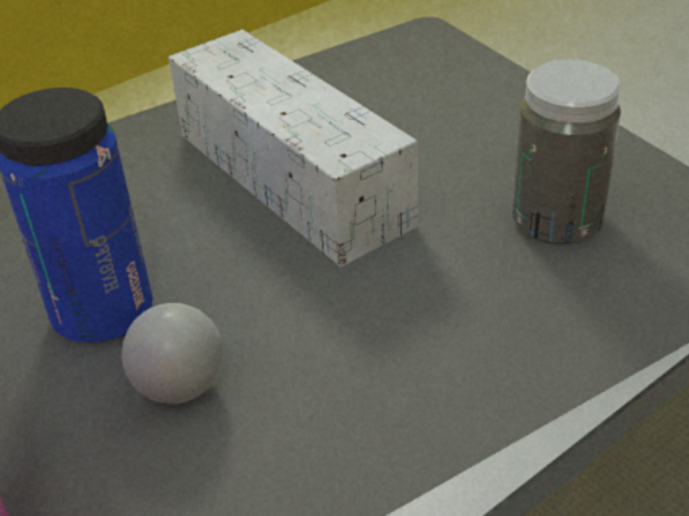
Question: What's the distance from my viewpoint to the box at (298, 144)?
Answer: 629 mm

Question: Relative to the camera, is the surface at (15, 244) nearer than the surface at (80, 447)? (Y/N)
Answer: N

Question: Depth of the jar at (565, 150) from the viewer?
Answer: 598 mm

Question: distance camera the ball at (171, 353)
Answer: 521 mm

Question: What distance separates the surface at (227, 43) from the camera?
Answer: 743 mm

